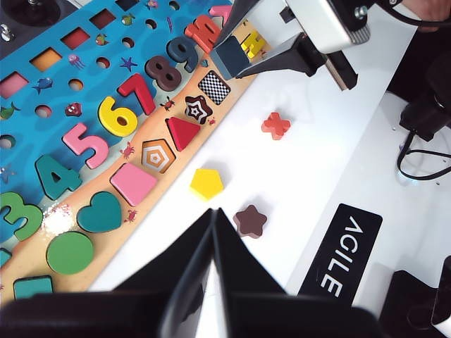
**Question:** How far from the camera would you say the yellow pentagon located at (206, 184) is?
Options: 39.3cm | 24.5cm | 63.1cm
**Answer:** 39.3cm

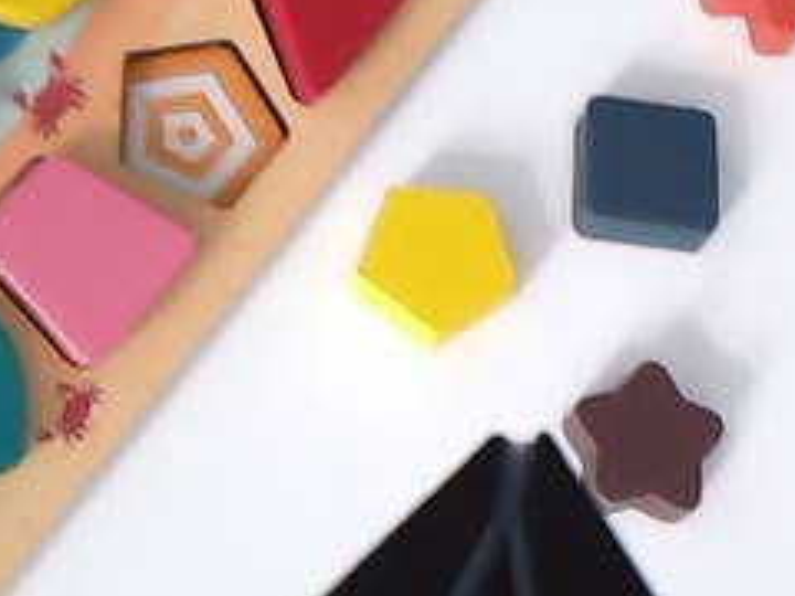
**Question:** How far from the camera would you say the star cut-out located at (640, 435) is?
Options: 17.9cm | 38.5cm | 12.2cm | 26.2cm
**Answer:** 38.5cm

